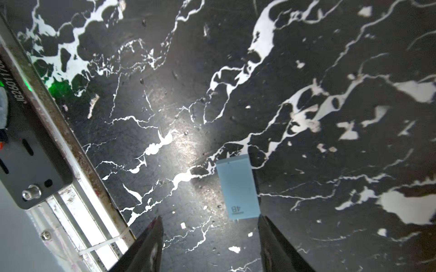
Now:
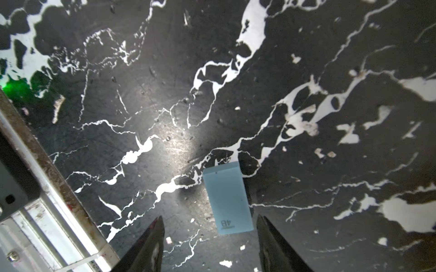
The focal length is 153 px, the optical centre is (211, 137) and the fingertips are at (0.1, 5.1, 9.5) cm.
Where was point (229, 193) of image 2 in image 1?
[239, 183]
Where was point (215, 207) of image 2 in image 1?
[226, 195]
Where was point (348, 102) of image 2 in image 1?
[347, 102]
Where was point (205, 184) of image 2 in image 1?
[218, 174]
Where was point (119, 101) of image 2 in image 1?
[145, 100]
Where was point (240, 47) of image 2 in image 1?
[251, 55]
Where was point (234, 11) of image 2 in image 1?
[246, 24]
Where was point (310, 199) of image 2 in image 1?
[313, 190]
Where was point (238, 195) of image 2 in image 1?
[247, 185]
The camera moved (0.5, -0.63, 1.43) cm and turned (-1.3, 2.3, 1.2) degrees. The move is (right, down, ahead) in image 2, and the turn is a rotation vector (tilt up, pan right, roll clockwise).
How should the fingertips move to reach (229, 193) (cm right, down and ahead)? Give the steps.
Match in image 1: (239, 183)
Lens distortion: small
Without the rotation = (239, 183) rotated by (1.3, -2.3, -1.2) degrees = (233, 178)
Parallax in y = 178 - 193 = -15 px
Pixels from centre = 178 - 137 = 41 px
Depth = (focal length * move down - pixels from centre * move ahead) / parallax = (153 * (-0.63) - 41 * 1.43) / (-15) = (-96.39 - 58.63) / (-15) = -155.02 / (-15) = 10.3 cm
Right of the camera ≈ 1.2 cm
Down from the camera ≈ 3.5 cm
Offset = (right, down, depth) - fingertips = (1.2, 3.5, 10.3) - (0.1, 5.1, 9.5) = (1.1, -1.6, 0.8) cm
Between the fingers? maybe
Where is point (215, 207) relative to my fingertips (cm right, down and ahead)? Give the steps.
Match in image 1: (226, 195)
Lens distortion: small
Without the rotation = (226, 195) rotated by (1.3, -2.3, -1.2) degrees = (221, 191)
Parallax in y = 191 - 207 = -16 px
Pixels from centre = 191 - 137 = 54 px
Depth = (focal length * move down - pixels from centre * move ahead) / parallax = (153 * (-0.63) - 54 * 1.43) / (-16) = (-96.39 - 77.22) / (-16) = -173.61 / (-16) = 10.9 cm
Right of the camera ≈ 0.3 cm
Down from the camera ≈ 4.7 cm
Offset = (right, down, depth) - fingertips = (0.3, 4.7, 10.9) - (0.1, 5.1, 9.5) = (0.2, -0.4, 1.4) cm
Between the fingers? maybe
